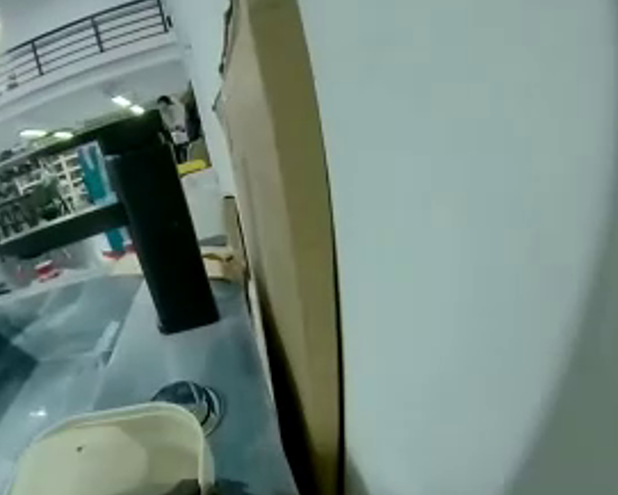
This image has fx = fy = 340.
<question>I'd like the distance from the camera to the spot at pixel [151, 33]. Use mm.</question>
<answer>about 5341 mm</answer>
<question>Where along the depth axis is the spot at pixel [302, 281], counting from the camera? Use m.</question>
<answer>about 0.144 m</answer>
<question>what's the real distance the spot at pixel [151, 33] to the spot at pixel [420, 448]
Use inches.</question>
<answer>about 280.0 in</answer>
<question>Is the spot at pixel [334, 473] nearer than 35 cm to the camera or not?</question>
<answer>yes</answer>
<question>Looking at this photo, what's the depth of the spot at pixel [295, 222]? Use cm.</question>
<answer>about 13.4 cm</answer>
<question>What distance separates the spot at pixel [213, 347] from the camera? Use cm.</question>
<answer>about 25.3 cm</answer>
